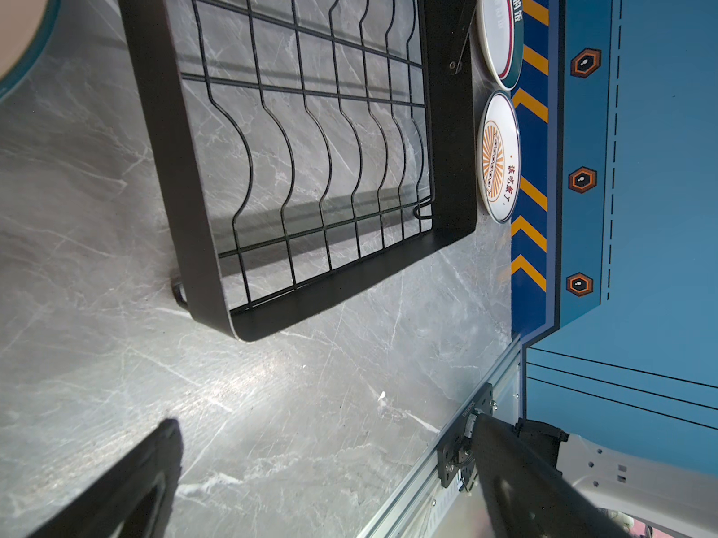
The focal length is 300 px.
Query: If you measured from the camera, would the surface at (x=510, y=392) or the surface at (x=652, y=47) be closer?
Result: surface at (x=652, y=47)
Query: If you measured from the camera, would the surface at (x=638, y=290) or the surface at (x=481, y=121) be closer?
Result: surface at (x=481, y=121)
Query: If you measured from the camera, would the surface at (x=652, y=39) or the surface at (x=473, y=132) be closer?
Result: surface at (x=473, y=132)
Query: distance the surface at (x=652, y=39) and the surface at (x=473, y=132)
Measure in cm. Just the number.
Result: 49.0
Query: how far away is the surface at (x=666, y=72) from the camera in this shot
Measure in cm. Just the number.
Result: 53.7
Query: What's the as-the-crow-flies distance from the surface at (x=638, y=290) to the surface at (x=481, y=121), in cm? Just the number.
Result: 43.3
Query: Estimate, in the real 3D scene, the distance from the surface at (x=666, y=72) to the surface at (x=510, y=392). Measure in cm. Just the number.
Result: 60.9
